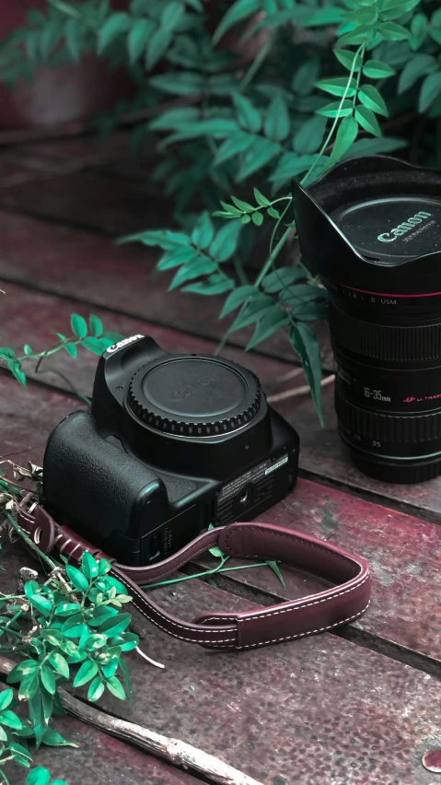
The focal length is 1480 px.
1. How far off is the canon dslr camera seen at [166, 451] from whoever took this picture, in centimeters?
Maybe 72.1 cm.
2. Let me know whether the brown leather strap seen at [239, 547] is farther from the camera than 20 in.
Yes
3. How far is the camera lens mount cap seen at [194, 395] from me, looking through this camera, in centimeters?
Close to 74.1 cm.
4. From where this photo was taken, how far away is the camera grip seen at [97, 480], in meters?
The depth is 0.706 m.
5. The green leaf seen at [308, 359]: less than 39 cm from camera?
No
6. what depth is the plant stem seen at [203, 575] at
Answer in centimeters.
Approximately 73.4 cm.
